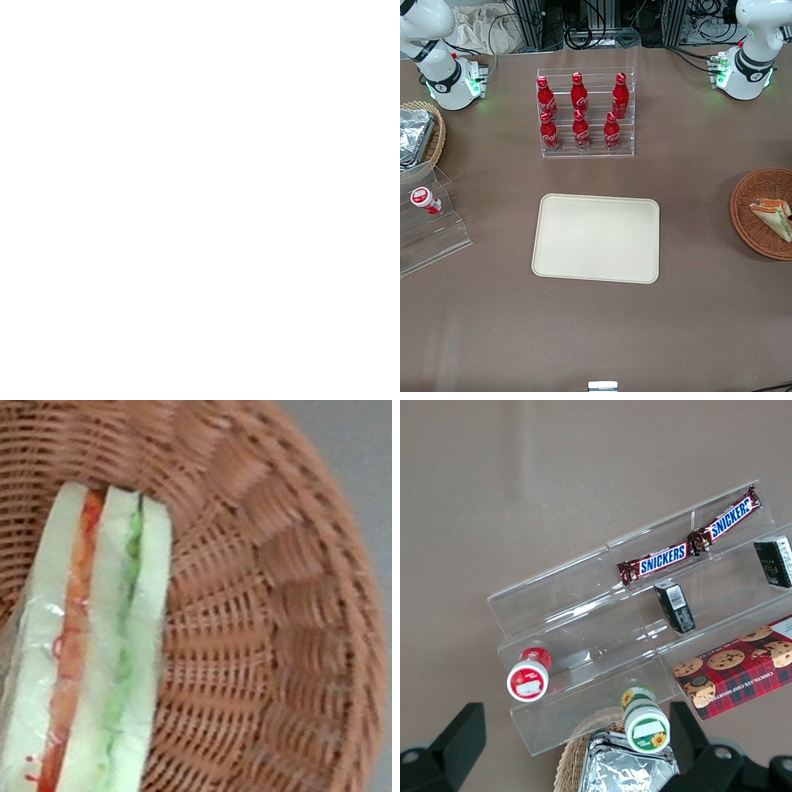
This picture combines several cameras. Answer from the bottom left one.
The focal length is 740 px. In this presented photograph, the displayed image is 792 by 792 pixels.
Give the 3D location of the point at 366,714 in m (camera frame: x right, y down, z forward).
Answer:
(0.066, 0.046, 0.293)

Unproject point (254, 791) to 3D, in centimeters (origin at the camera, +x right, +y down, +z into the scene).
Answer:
(2.5, 8.5, 32.9)

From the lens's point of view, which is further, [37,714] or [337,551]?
[337,551]

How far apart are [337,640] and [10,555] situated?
14.2 cm

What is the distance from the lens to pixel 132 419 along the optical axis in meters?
0.306

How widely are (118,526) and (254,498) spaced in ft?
0.184

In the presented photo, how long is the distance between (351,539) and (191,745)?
0.117m

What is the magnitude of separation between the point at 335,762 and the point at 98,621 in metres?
0.113

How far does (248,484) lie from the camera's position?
0.298m

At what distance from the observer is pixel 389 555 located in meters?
0.336

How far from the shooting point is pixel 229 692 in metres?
0.327

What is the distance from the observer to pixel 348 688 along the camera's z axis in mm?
293

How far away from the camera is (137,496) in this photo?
302 mm

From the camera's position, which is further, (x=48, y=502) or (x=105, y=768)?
(x=48, y=502)

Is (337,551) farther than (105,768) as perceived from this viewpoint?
Yes

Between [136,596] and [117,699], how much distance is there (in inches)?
1.80

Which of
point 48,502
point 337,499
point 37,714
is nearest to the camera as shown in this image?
point 37,714

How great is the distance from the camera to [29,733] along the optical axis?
0.760 feet

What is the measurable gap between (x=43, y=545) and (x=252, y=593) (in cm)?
9.6

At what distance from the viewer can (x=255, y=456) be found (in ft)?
0.923

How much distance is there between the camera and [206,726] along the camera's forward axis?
0.331m

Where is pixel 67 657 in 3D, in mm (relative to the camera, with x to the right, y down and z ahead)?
(-44, 21, 249)

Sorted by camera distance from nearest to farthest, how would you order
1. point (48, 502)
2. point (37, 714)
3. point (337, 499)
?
1. point (37, 714)
2. point (337, 499)
3. point (48, 502)
